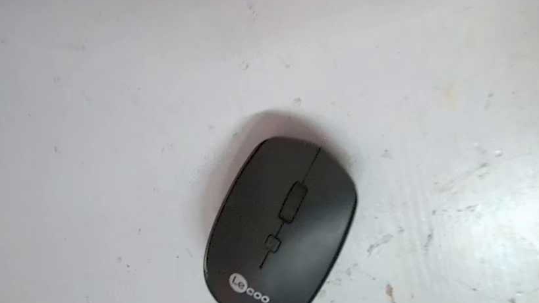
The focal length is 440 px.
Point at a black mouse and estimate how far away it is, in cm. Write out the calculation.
Pixel: (281, 227)
Edge pixels: (222, 204), (334, 260)
Apparent size = √((334 − 222)² + (260 − 204)²) = 125 px
True size ≈ 5.6 cm
Depth = focal length × true size ÷ apparent size = 440 × 5.6 ÷ 125 = 19.7 cm
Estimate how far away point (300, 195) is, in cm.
19.3
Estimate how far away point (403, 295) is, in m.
0.220
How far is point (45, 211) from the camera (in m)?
0.266
